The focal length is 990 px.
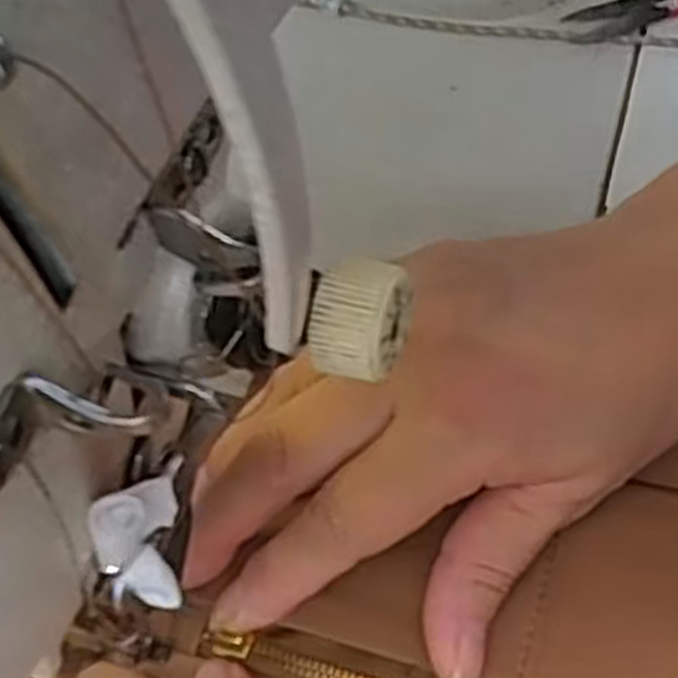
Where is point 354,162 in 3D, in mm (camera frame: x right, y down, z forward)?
(6, -64, 353)

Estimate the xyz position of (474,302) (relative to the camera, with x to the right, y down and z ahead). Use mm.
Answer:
(33, -9, 237)

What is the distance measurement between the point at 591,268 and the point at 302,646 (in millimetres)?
121

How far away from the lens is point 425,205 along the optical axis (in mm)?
341

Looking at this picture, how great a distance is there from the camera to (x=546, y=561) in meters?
0.26

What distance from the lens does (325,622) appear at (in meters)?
0.26

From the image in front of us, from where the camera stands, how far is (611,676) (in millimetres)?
240

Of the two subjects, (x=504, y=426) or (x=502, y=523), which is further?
(x=502, y=523)

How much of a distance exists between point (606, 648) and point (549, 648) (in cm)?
1.4

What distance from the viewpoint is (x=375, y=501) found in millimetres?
233

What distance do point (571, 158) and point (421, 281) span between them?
127mm

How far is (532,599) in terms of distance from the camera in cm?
25.3

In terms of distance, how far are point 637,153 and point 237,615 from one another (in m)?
0.21

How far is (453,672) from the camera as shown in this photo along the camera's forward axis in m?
0.24

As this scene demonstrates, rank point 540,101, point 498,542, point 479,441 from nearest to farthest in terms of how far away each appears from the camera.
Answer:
point 479,441 < point 498,542 < point 540,101

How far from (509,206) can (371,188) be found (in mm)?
49

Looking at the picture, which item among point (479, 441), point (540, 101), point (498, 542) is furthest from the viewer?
point (540, 101)

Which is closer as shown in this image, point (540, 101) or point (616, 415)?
point (616, 415)

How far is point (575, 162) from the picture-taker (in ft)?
1.13

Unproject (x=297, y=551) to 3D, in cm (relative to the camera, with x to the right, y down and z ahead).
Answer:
(-0.9, 5.0, 24.2)

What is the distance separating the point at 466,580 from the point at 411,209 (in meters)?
0.14

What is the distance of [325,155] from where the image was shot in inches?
14.05

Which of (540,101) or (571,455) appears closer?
(571,455)
